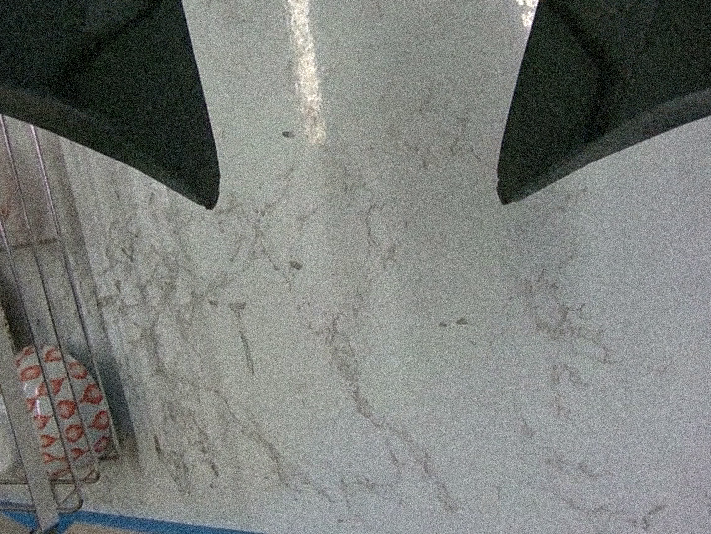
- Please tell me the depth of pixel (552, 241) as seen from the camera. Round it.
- about 31 centimeters
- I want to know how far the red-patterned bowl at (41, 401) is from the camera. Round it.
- about 37 centimeters
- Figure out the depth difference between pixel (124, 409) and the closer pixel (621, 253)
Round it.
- about 14 centimeters
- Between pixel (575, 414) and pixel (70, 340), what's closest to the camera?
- pixel (575, 414)
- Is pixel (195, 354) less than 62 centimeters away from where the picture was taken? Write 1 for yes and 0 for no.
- 1
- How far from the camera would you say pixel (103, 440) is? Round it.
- about 40 centimeters
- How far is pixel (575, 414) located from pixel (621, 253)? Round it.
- about 11 centimeters
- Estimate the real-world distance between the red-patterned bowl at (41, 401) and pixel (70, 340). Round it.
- about 8 centimeters
